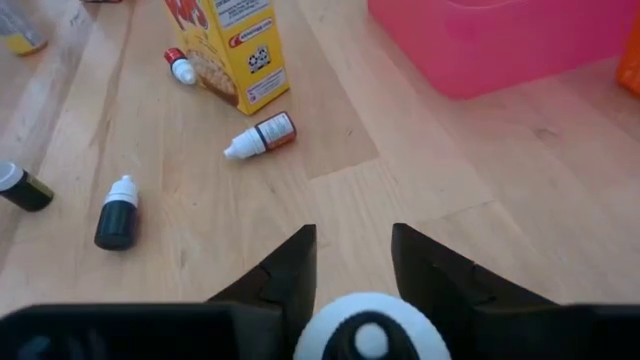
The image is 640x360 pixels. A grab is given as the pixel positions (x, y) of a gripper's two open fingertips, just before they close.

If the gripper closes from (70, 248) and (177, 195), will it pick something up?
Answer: Yes

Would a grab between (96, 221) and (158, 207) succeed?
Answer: Yes

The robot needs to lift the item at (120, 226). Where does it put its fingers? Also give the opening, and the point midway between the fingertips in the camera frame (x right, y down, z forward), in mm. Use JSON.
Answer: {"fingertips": [[79, 229], [175, 211]], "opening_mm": 61, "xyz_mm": [-119, 23, 196]}

